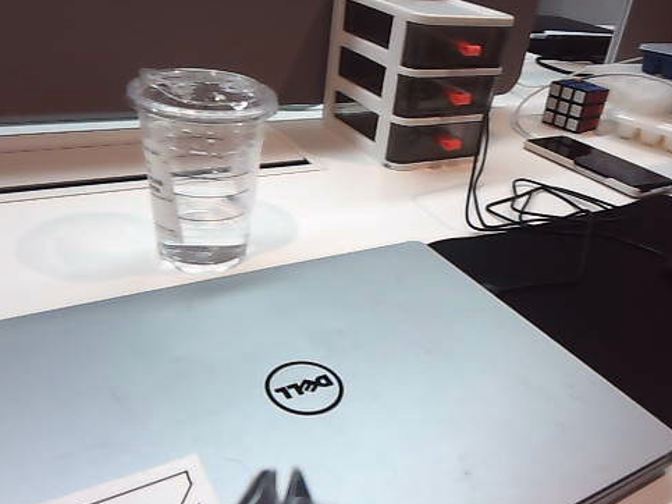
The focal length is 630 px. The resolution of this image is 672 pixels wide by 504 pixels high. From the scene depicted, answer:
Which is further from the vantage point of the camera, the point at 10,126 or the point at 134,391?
the point at 10,126

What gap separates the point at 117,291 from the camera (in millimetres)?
412

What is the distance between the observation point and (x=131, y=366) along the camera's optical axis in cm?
32.0

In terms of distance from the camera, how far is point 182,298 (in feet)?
1.24

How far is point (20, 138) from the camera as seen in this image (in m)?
0.62

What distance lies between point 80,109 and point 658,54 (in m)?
0.74

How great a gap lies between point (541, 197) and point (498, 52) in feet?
0.51

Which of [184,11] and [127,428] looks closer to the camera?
[127,428]

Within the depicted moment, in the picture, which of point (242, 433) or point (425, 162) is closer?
point (242, 433)

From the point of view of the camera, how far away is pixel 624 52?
99.5 cm

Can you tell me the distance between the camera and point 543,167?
2.365ft

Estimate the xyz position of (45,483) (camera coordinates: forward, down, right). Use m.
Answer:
(0.255, 0.092, -0.115)

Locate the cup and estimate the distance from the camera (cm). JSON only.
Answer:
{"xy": [203, 170], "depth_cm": 40.0}

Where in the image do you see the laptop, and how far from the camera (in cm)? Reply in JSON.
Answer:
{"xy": [304, 393], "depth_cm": 31.8}

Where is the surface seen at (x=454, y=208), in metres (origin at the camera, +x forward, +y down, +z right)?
(0.597, -0.042, 0.112)

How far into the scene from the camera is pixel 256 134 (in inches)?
15.97

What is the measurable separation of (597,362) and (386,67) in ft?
1.23

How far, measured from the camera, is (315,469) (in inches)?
10.90

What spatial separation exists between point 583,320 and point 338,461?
9.00 inches
